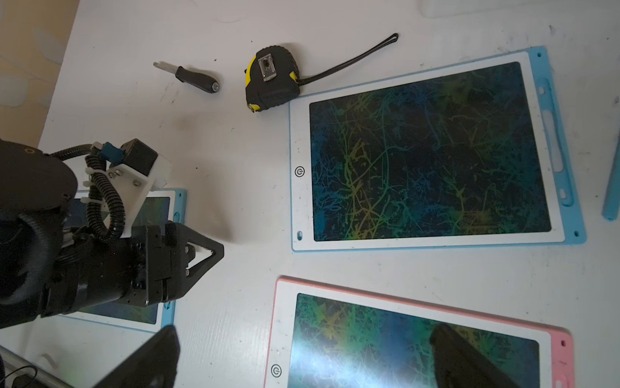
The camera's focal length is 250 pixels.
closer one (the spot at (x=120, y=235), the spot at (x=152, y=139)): spot at (x=120, y=235)
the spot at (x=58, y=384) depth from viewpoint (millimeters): 360
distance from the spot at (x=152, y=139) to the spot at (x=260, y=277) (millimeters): 275
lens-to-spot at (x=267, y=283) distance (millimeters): 309
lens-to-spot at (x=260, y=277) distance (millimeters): 312
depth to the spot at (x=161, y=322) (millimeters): 332
